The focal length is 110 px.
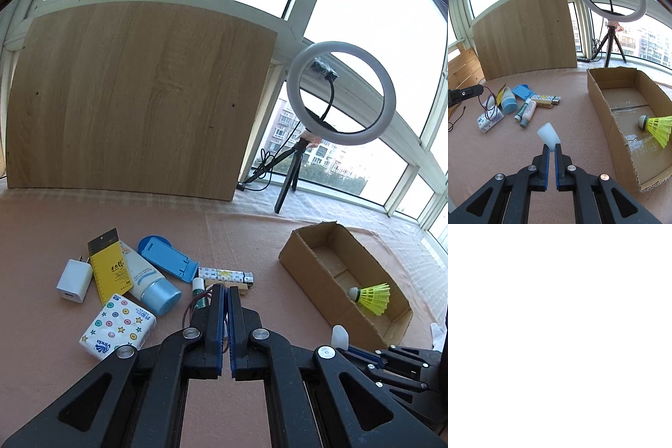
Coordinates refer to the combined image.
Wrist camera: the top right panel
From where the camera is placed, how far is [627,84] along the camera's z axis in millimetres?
254

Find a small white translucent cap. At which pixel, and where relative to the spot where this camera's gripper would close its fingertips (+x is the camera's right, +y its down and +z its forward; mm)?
(548, 136), offset (-3, -19, -13)

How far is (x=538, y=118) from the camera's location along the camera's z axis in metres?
0.237

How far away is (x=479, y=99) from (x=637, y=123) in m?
0.563

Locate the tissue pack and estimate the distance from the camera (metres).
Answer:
(490,117), 0.228 metres

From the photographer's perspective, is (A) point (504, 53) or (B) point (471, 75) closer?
(A) point (504, 53)

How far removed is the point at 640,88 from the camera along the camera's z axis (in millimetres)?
233

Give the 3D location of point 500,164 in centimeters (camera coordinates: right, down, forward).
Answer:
(-11.7, 10.2, 16.8)

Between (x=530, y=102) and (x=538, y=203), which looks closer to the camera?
(x=538, y=203)

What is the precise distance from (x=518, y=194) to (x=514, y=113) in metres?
0.246

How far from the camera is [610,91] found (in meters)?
0.258

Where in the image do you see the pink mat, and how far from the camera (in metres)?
(509,151), 0.187 metres

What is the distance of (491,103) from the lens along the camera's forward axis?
0.984ft

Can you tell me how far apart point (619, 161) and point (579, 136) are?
0.087m

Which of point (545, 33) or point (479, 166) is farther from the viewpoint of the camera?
point (545, 33)

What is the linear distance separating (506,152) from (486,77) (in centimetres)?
56.9

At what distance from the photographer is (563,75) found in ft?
1.185

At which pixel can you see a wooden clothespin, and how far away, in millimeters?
(542,103), 254 millimeters

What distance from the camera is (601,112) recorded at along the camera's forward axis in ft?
0.609

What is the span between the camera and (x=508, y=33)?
34.8 centimetres

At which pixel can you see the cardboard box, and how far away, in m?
(608, 119), 0.153 m

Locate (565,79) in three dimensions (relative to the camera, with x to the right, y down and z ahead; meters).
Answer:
(0.018, -0.107, 0.340)
